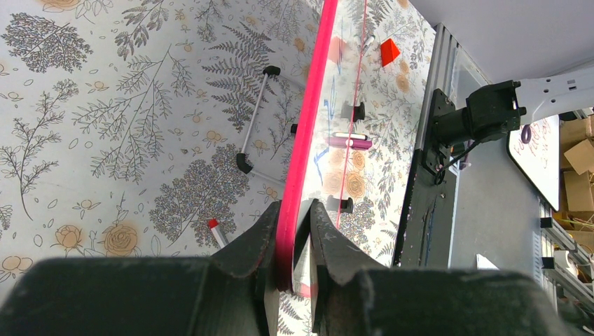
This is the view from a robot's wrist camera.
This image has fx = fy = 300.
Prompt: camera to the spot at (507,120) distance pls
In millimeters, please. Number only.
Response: 474

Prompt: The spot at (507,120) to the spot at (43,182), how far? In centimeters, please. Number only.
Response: 59.9

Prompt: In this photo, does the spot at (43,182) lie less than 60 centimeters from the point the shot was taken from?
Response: yes

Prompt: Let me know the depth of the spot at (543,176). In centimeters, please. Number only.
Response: 86.7

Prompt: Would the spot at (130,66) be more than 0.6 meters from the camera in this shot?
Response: no

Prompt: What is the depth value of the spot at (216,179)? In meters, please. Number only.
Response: 0.338

